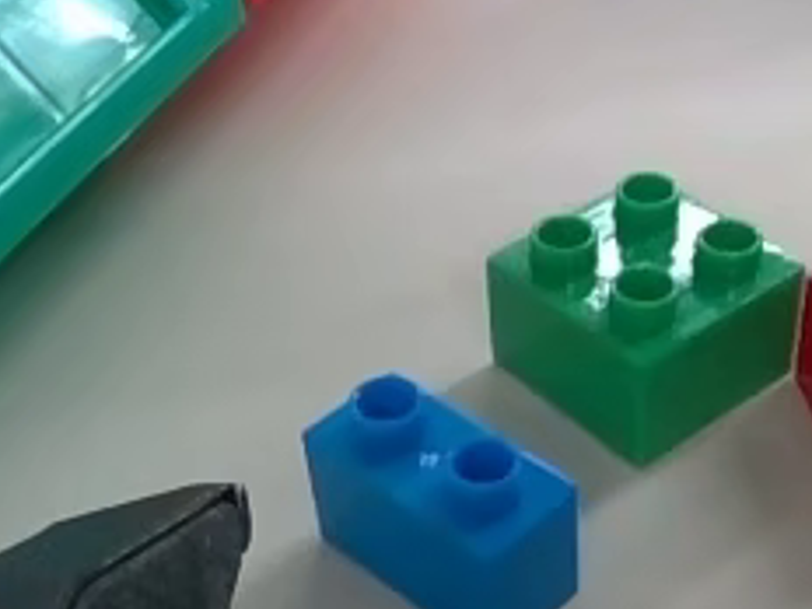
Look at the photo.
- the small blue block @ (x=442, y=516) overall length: 3.8 cm
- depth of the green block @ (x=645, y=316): 18.6 cm
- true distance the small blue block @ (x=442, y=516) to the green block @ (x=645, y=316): 4.2 cm
